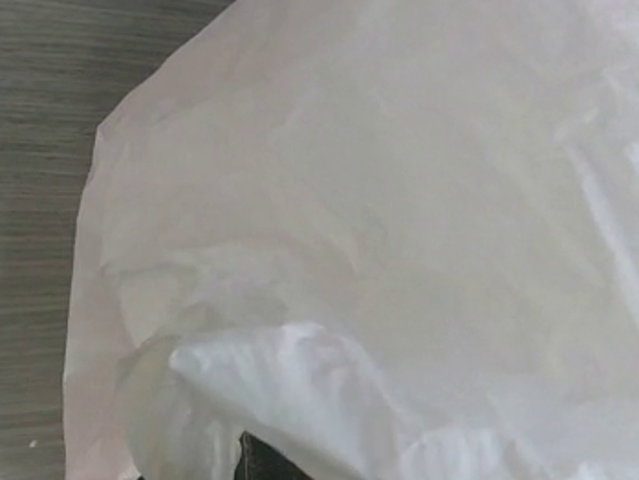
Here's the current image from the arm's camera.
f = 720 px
[request] Estimate the camera's range to the spot at (37, 220).
[reply] From the viewpoint of this photo, the spot at (37, 220) is 30.6 centimetres away.
[request] For this image, determine the depth of the spot at (572, 99).
[reply] In this image, the depth of the spot at (572, 99) is roughly 21.5 centimetres.
[request] How far from the camera would you say the spot at (632, 429) is?
[reply] Seen from the camera, the spot at (632, 429) lies at a depth of 17.4 centimetres.
[request] Who's farther from the camera here, the spot at (10, 358) or the spot at (491, 193)?
[reply] Between the spot at (10, 358) and the spot at (491, 193), the greater distance from the camera belongs to the spot at (10, 358).
[request] What's the range from the camera to the spot at (603, 57)?
[reply] The picture puts the spot at (603, 57) at a depth of 22.3 centimetres.
